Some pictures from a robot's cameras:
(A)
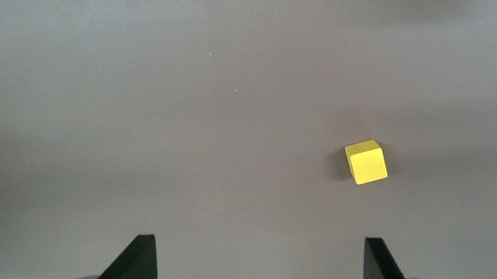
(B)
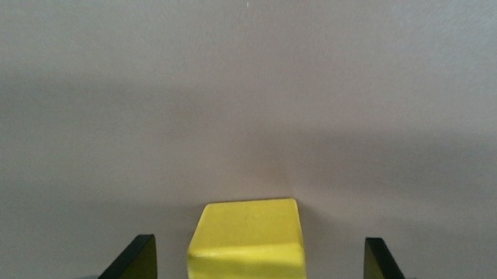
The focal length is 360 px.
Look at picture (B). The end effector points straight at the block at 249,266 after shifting 0.5 cm left and 0.0 cm down.
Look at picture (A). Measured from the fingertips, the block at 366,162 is 38.3 cm away.
